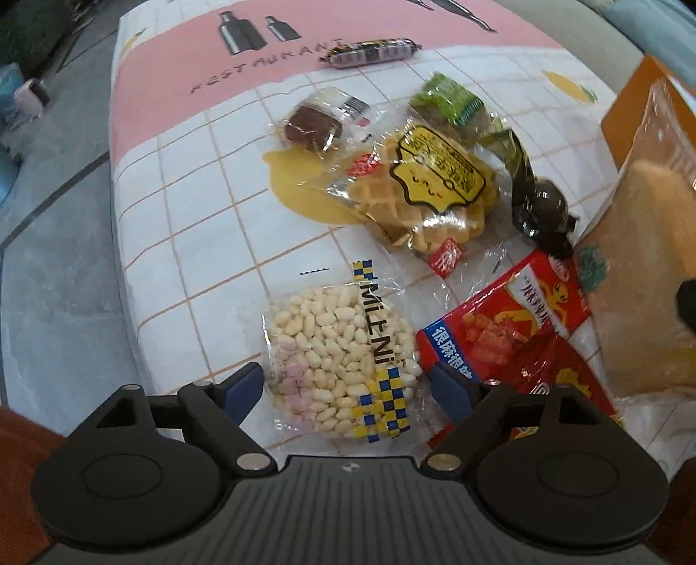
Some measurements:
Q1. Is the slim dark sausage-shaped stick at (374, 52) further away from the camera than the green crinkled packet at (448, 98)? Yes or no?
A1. yes

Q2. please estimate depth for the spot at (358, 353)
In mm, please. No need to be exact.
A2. 156mm

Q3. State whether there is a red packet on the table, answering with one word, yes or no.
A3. Yes

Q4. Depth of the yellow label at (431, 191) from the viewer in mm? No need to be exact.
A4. 183mm

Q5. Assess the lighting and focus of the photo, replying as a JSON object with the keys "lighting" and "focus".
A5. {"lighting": "soft and fairly even", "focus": "slightly soft but objects are recognizable"}

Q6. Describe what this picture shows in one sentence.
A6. A black gripper reaches over a table with a white grid-patterned and pink cloth, where several individually wrapped snacks are scattered, including a round pack of puffed grains between its fingers.

